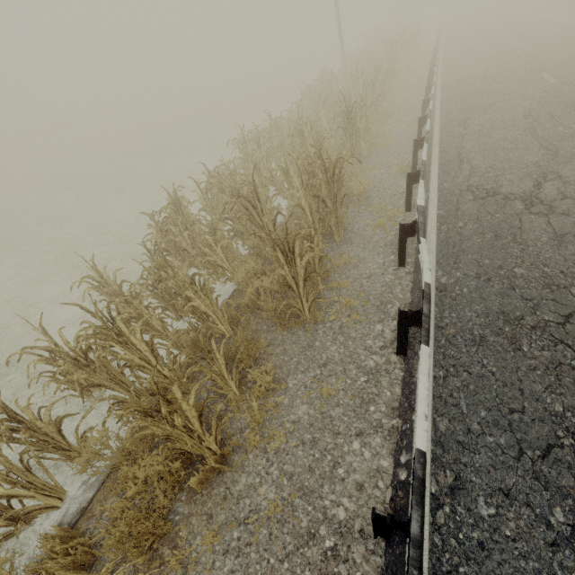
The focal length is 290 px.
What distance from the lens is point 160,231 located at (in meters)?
6.62

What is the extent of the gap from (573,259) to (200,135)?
24086mm

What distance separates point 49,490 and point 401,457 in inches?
173

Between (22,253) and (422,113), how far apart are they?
1686 centimetres

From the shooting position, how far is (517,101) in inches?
377

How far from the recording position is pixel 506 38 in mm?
18766

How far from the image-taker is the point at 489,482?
2629 mm

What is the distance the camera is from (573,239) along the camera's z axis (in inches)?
177

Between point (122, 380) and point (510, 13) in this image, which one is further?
point (510, 13)

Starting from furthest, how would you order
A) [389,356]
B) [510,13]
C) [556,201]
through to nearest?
[510,13] > [556,201] > [389,356]

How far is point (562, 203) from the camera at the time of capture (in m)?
5.20

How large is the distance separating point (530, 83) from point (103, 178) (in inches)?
909

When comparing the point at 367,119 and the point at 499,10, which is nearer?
the point at 367,119

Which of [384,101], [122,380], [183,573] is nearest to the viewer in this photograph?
[183,573]

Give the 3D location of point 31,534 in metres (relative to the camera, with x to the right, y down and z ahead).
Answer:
(-3.39, 3.27, 3.81)

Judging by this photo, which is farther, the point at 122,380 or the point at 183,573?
the point at 122,380

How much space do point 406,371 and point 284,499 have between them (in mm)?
2070

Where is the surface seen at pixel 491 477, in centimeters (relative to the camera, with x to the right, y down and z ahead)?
(188, 175, 265)

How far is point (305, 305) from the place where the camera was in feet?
14.8

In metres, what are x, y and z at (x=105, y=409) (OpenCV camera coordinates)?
(-3.20, 2.14, 5.06)
